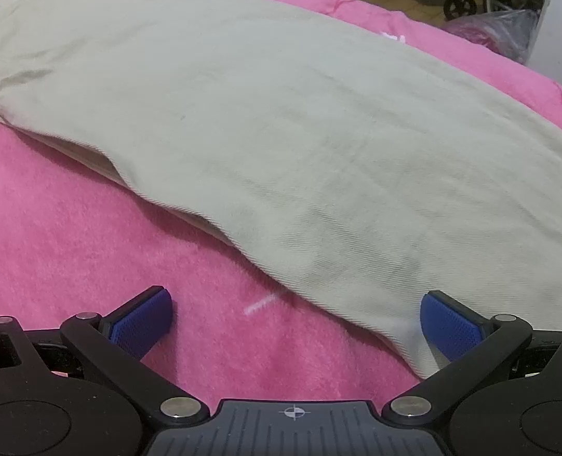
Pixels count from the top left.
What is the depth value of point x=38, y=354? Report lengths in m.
around 0.082 m

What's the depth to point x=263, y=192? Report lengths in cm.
around 16.7 cm

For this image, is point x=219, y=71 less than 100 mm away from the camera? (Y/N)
N

